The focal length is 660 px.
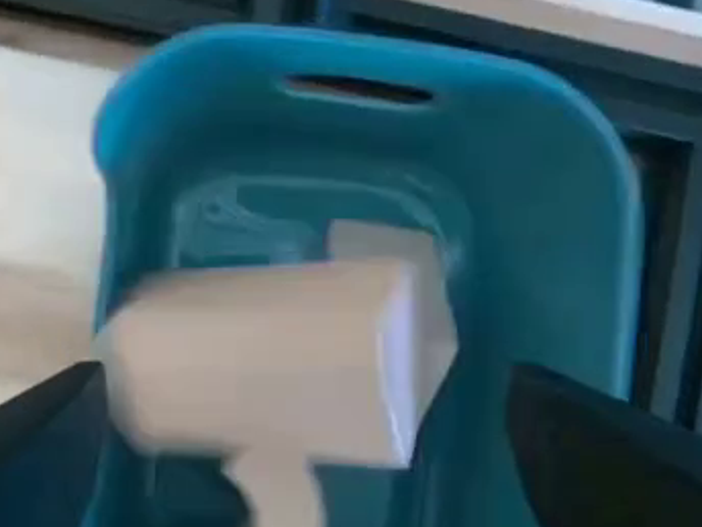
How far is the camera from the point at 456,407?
18.9 centimetres

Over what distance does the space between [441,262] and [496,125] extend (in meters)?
0.043

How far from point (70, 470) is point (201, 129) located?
99 millimetres

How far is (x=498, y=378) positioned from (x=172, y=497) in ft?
0.296

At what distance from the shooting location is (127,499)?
0.165 metres

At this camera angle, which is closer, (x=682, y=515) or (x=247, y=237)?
(x=682, y=515)

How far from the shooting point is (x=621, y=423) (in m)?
0.089

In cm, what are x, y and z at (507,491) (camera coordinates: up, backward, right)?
(-5.6, -17.1, 3.8)

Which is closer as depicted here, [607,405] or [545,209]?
[607,405]

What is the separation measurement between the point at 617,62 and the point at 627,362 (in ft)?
0.308

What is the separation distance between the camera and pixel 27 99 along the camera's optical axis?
0.584 ft

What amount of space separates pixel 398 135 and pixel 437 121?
0.012 meters

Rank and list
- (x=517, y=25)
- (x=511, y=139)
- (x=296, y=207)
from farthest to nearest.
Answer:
(x=517, y=25)
(x=296, y=207)
(x=511, y=139)

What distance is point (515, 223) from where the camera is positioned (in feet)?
0.575

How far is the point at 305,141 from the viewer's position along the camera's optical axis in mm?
177

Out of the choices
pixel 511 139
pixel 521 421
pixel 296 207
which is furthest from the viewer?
pixel 296 207

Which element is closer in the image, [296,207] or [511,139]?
[511,139]

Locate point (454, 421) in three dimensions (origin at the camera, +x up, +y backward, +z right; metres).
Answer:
(-0.043, -0.188, 0.027)

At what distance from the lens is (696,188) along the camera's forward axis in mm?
197

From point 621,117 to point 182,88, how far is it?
12.2 cm

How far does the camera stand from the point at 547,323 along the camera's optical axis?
16.5 cm

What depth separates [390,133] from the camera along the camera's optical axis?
0.174 metres

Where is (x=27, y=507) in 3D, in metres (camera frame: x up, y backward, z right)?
(-0.028, -0.072, -0.037)
